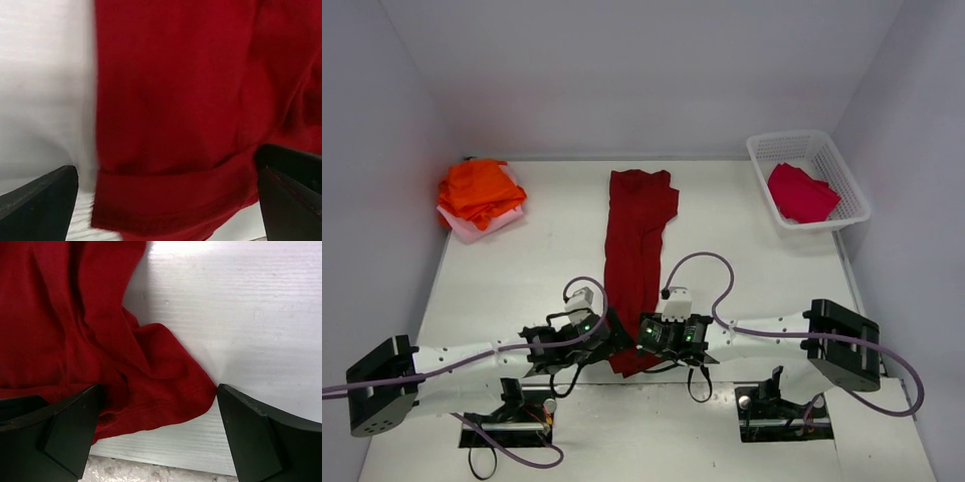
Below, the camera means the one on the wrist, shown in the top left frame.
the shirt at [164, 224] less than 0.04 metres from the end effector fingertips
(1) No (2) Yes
2
